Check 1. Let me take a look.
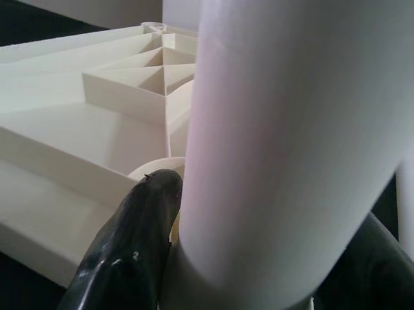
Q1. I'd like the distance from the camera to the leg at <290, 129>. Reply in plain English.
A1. Judging by eye, the leg at <290, 129> is 1.9 in from the camera.

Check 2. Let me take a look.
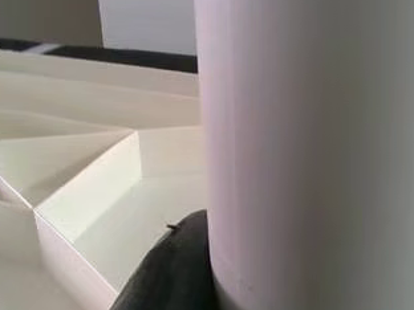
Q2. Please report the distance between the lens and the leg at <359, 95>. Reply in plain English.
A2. Judging by eye, the leg at <359, 95> is 2.0 in from the camera.

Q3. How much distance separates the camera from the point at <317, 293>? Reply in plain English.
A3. From where the picture was taken, the point at <317, 293> is about 2.3 in away.

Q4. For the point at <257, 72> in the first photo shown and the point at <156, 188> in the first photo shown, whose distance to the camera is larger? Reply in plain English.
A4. Seen from the camera, of the point at <257, 72> in the first photo shown and the point at <156, 188> in the first photo shown the further one is the point at <156, 188> in the first photo shown.

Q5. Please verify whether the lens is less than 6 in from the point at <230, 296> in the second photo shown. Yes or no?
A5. yes

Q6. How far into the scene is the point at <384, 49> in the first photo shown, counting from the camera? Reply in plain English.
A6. From the lens, the point at <384, 49> in the first photo shown is about 1.7 in away.

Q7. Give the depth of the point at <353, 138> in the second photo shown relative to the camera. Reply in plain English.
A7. The camera is separated from the point at <353, 138> in the second photo shown by 2.1 in.

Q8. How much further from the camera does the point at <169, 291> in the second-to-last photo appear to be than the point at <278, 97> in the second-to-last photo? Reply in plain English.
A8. The offset in depth of the point at <169, 291> in the second-to-last photo relative to the point at <278, 97> in the second-to-last photo is 0.8 in.

